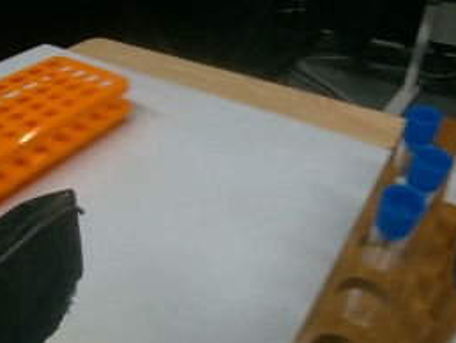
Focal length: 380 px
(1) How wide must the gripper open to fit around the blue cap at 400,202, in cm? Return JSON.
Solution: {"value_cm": 1.5}
